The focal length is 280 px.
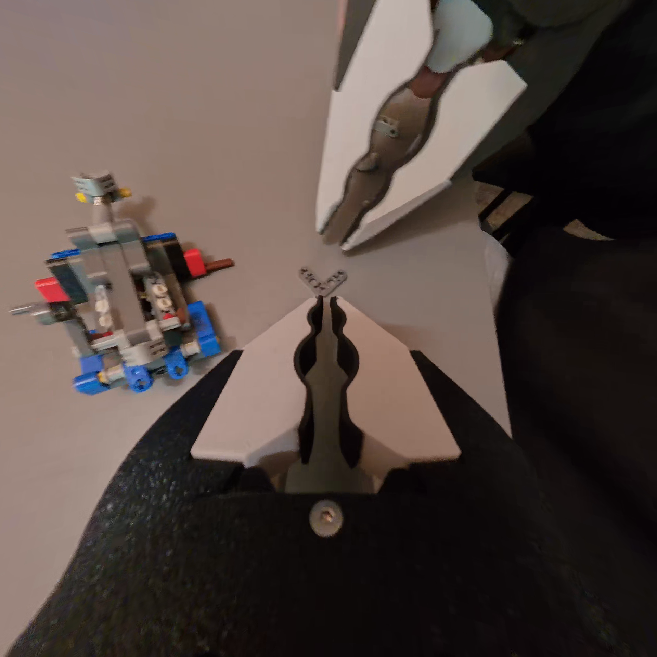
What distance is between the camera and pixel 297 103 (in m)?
0.211

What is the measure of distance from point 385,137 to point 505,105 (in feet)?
0.387

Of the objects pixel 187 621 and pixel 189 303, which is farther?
pixel 189 303

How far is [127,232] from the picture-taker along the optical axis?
126 mm

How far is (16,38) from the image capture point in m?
0.190

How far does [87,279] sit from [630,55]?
11.57 inches

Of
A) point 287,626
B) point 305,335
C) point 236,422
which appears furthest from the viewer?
point 305,335

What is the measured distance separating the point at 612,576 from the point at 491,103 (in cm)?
23.1

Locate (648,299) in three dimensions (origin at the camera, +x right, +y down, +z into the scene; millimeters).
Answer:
(186, -17, 160)

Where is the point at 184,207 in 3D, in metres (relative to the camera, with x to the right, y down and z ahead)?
(-0.091, -0.077, 0.175)

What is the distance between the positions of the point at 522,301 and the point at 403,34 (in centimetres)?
17.2

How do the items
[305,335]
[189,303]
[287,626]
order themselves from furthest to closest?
[189,303] → [305,335] → [287,626]

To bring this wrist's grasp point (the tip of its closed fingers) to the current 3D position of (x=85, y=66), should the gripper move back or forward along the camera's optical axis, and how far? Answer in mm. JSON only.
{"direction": "forward", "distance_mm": 39}

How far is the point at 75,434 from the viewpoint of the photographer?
0.442 feet

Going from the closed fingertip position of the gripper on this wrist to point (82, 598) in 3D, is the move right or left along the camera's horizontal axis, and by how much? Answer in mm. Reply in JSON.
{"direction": "left", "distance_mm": 39}

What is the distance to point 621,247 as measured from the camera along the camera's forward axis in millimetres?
188

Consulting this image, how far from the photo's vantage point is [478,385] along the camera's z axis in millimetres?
170

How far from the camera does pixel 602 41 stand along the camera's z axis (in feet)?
0.472

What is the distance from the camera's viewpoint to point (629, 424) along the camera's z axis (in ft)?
0.460

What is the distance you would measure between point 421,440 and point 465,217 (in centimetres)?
19.1

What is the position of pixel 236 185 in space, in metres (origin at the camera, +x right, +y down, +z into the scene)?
(-0.061, -0.095, 0.184)

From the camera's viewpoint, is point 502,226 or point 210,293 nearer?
point 210,293

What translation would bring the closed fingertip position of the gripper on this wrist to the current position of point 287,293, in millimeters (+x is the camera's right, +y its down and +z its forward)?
(-25, -7, 17)

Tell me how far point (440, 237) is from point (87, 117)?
0.250 meters

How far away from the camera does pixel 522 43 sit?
0.355 ft

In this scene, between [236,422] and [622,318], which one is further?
[622,318]

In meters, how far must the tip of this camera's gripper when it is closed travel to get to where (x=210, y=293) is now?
0.071
